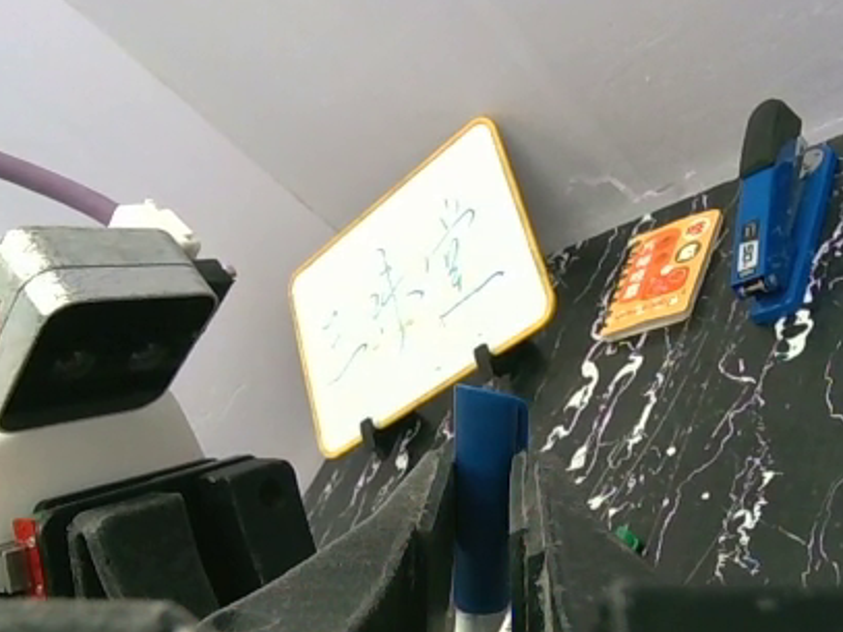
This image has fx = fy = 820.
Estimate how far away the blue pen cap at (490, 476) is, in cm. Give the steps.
Physical size ≈ 4.1 cm
Opposite edges: (490, 392), (490, 612)
Size in the image = 612 − 392 = 220 px
Depth = focal length × physical size / size in the image = 820 × 4.1 / 220 = 15.3 cm
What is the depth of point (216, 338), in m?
0.848
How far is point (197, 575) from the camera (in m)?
0.180
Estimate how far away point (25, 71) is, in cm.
77.3
